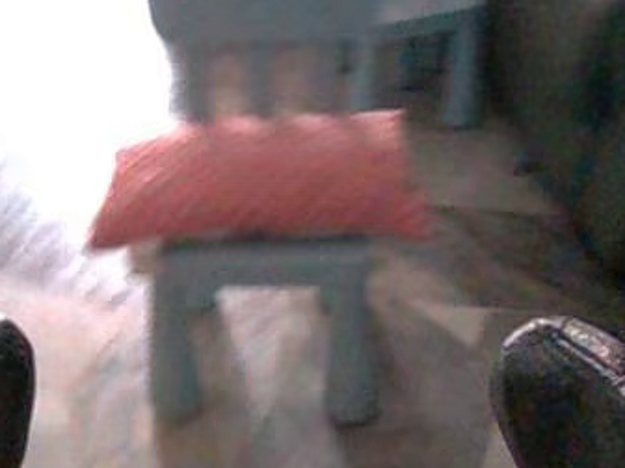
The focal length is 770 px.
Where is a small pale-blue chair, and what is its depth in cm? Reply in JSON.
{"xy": [263, 60], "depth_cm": 111.0}
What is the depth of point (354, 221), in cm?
95.7
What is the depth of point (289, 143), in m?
1.027
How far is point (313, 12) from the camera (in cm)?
106.3
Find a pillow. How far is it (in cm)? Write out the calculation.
Position in the image: (263, 179)
Edge pixels: (110, 184), (409, 174)
Span in pixels = sqrt((409 - 110)^2 + (184 - 174)^2) = 299 px
True span: about 39.5 cm
Depth = focal length * true span / span in pixels = 770 * 39.5 / 299 = 101.7 cm
